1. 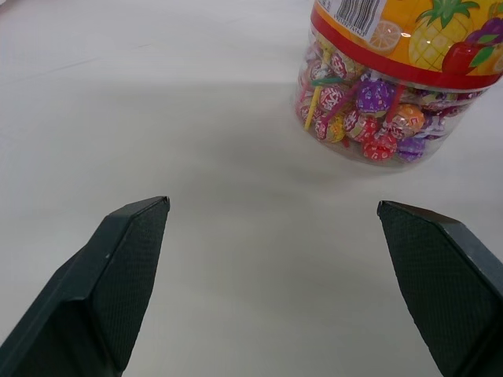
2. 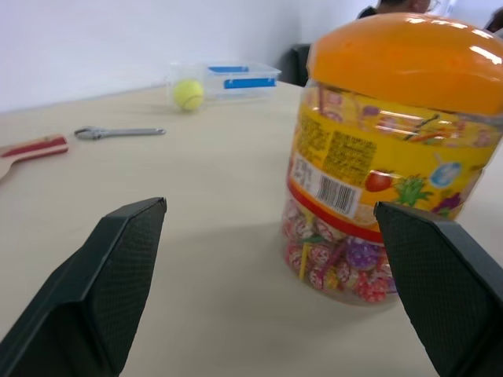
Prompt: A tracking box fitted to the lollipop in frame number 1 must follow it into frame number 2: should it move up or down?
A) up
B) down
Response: B

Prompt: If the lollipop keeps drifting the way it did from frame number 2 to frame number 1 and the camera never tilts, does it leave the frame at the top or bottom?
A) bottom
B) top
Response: B

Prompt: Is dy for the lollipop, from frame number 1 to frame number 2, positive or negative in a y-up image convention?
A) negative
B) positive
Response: A

